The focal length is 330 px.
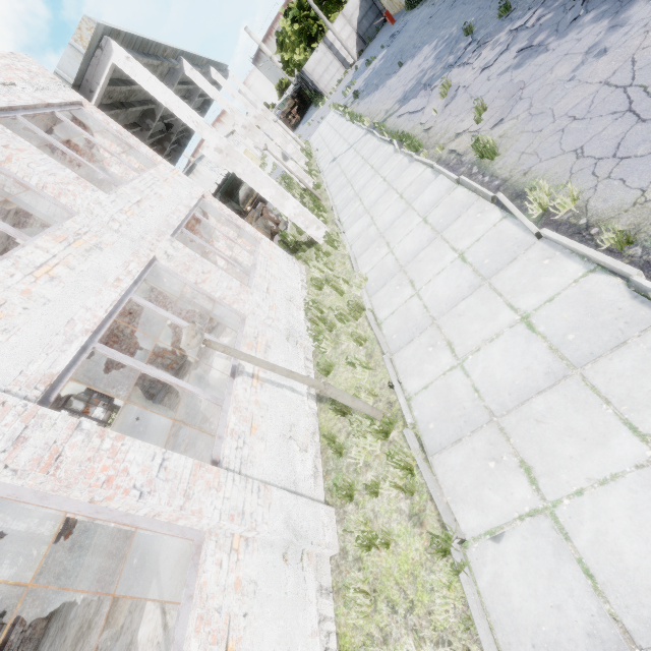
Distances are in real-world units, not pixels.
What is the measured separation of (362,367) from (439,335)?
154 centimetres

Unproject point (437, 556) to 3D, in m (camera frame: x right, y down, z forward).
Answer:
(1.14, 2.35, 3.30)

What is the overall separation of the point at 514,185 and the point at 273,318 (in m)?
5.44

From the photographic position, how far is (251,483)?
433 cm

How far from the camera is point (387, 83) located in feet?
57.7

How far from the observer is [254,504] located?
13.7 ft

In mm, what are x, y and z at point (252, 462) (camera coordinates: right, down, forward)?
(-1076, 2024, 4816)

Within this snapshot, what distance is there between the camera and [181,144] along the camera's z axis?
27.0 metres

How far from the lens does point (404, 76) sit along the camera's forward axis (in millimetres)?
15570

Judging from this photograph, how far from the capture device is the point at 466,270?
5.59 m

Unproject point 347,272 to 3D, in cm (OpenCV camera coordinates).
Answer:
(61, -150, 912)

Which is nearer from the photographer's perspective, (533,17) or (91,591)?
(91,591)

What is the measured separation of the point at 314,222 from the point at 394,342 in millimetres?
7074

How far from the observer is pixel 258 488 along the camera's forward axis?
4359 mm

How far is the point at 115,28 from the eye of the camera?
28.5 ft

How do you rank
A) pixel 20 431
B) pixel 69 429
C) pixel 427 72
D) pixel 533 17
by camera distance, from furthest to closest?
pixel 427 72
pixel 533 17
pixel 69 429
pixel 20 431

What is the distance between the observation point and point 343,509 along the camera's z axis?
194 inches

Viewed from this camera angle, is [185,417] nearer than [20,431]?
No

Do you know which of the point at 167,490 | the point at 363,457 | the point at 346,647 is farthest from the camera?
the point at 363,457

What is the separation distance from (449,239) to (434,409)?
138 inches

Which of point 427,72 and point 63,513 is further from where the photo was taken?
point 427,72

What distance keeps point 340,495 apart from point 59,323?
4406 millimetres

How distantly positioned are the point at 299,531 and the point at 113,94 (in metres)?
14.5
